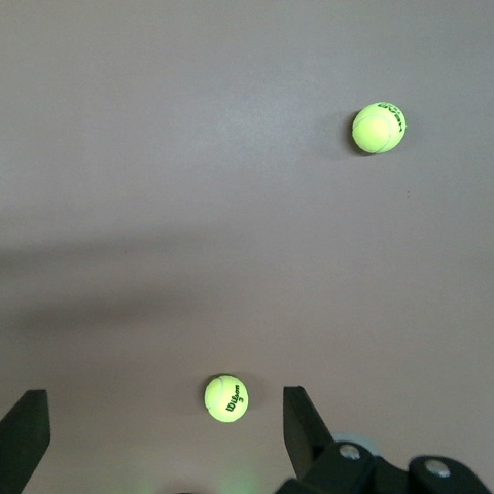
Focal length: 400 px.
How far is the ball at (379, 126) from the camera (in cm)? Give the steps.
Physical span ≈ 6.5 cm
Endpoints: (379, 102), (379, 152)
Apparent span = 152 - 102 = 50 px
Distance from the camera = focal length × physical span / apparent span = 400 × 6.5 / 50 = 52.0 cm
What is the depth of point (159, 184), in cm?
59.2
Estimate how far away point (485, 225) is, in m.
0.60
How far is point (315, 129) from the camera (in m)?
0.57
